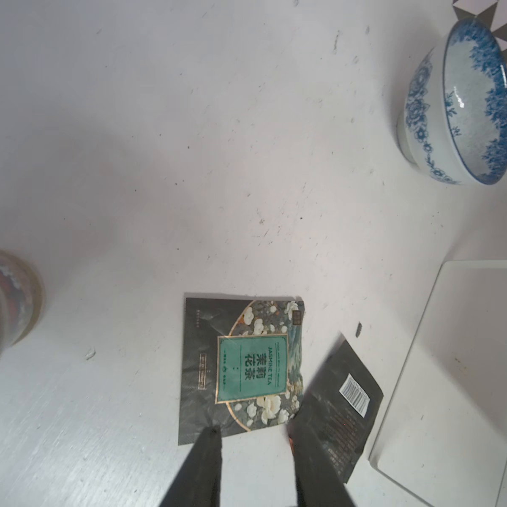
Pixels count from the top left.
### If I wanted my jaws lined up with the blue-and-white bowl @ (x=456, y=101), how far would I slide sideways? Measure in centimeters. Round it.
right: 19

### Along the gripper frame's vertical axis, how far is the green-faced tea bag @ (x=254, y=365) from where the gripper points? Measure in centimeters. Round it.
down: 5

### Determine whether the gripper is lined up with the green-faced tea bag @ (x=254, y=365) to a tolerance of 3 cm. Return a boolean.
False

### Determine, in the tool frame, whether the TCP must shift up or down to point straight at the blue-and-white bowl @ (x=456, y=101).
up

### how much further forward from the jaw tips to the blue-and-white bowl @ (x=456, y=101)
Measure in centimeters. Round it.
23

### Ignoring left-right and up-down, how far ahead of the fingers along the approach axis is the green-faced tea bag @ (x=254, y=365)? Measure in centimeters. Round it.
8

